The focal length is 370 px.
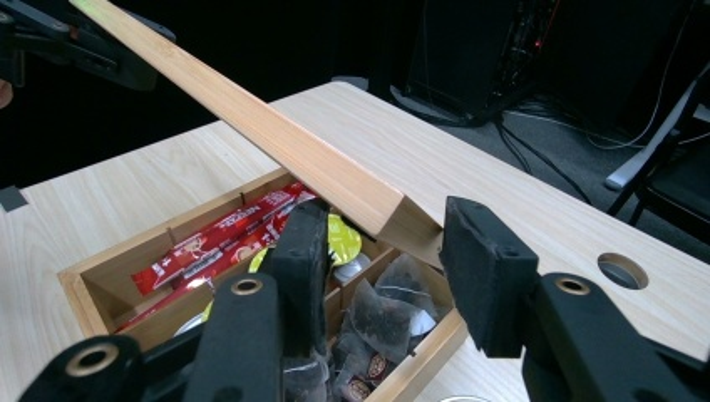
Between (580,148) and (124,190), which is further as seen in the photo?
(580,148)

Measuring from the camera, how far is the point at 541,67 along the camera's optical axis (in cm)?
201.6

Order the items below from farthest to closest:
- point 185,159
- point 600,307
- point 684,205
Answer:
point 684,205 → point 185,159 → point 600,307

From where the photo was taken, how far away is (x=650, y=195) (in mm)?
909

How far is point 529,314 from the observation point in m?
0.07

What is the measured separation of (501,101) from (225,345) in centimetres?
204.0

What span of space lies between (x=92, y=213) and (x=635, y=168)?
6.578 ft

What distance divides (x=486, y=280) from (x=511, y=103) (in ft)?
6.91

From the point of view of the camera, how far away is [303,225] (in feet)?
0.28

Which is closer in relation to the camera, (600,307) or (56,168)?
(600,307)

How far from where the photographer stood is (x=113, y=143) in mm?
867

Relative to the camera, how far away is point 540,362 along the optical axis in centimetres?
6.8

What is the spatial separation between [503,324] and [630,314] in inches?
15.03

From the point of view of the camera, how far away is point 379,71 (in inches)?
71.06

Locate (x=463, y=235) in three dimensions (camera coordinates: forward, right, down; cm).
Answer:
(8.6, 2.6, 0.8)

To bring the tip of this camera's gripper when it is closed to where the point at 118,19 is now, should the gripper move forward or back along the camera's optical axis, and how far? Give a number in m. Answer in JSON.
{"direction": "forward", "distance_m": 0.063}

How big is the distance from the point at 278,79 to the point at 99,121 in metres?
0.64

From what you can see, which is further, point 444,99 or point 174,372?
point 444,99

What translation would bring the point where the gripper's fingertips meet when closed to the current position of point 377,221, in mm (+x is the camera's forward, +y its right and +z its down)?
(-11, -2, -1)

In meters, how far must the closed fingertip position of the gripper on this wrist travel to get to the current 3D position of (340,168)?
0.02

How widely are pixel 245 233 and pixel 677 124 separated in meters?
1.05

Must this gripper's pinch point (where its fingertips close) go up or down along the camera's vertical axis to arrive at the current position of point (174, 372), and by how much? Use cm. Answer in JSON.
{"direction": "down", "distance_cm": 2.3}

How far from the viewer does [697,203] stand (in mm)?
840

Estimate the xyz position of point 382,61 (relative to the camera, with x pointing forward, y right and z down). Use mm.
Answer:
(1772, 138, -680)

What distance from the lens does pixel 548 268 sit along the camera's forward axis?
39.3 centimetres

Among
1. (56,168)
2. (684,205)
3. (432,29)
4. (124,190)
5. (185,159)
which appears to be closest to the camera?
(124,190)

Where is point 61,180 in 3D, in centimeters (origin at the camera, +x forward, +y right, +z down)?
(45.1, -36.6, -2.6)
